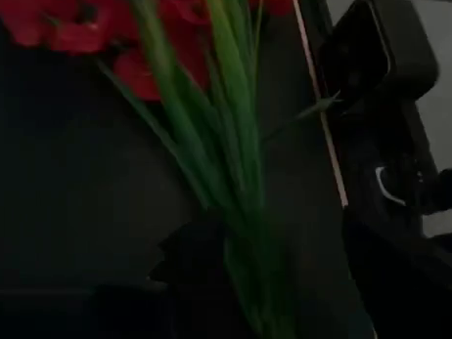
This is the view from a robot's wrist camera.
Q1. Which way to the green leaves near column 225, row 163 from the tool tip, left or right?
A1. Left

